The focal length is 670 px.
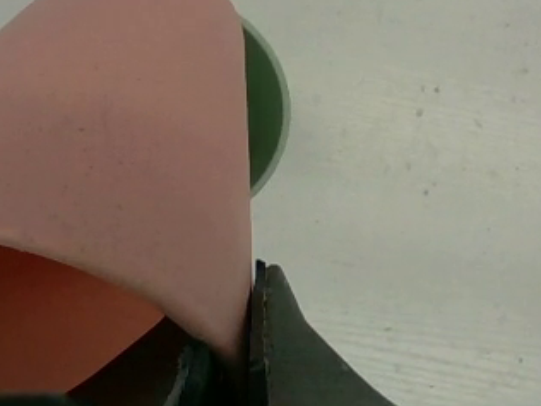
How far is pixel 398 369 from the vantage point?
0.387m

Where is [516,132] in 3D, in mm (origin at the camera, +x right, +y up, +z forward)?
(141, 40, 382)

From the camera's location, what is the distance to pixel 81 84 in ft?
0.389

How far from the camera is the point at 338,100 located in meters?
0.377

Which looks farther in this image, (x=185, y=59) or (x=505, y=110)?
(x=505, y=110)

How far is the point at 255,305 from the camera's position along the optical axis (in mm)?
116

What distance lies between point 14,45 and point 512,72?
0.316 m

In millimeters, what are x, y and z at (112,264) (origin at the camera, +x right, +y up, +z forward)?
(-21, -8, 87)

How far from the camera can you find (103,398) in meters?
0.081

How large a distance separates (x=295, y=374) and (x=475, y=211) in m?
0.320

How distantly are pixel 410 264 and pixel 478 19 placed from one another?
145 mm

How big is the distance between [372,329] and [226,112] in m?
0.265

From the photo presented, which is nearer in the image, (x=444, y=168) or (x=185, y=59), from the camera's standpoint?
(x=185, y=59)

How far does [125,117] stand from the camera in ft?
0.378

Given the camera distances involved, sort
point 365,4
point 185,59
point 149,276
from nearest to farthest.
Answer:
point 149,276
point 185,59
point 365,4

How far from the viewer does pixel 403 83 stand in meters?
0.378

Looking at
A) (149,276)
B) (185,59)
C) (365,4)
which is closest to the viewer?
(149,276)

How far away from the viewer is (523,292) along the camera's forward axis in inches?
15.25

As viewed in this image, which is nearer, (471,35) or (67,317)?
(67,317)

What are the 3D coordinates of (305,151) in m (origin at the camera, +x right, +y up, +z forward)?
(0.020, 0.029, 0.379)

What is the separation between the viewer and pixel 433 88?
0.379 m

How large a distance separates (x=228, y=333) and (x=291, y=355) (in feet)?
0.041

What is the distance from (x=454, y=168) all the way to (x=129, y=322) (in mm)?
270
